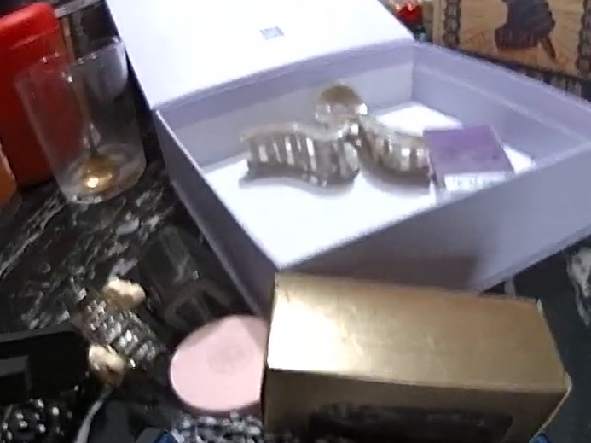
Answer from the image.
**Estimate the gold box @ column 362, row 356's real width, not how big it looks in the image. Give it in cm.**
Looks like 5.4 centimetres.

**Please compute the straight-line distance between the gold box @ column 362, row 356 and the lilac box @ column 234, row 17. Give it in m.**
Roughly 0.351 metres in a straight line.

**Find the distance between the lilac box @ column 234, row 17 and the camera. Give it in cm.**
Close to 38.9 centimetres.

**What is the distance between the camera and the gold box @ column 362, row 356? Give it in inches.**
Close to 6.4 inches.

